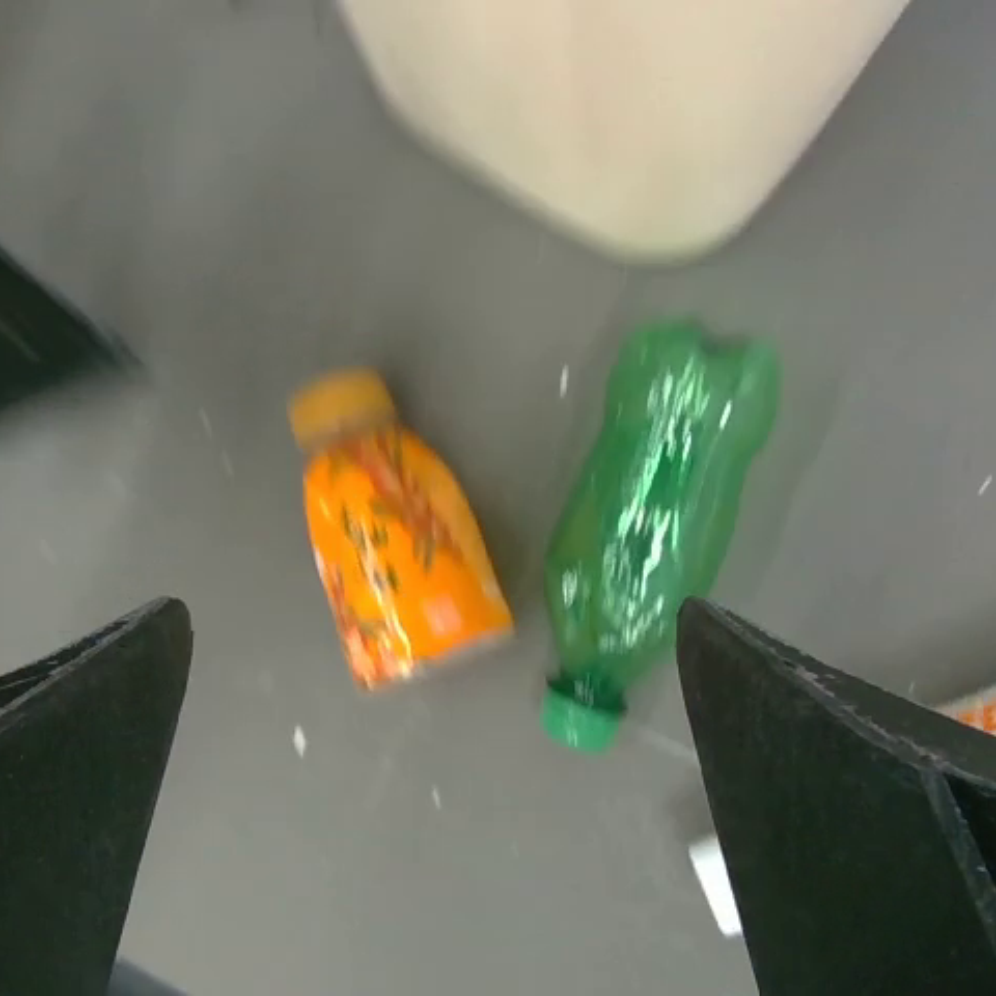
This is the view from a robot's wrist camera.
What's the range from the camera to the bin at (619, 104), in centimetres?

I'd estimate 21.8 cm.

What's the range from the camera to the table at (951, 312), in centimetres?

I'd estimate 32.0 cm.

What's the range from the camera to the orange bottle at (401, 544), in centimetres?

I'd estimate 27.9 cm.

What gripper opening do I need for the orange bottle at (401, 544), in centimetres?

Just about 5.9 cm.

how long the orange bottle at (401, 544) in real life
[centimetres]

11.4 cm.

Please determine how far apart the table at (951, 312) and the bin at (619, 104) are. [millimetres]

approx 186 mm

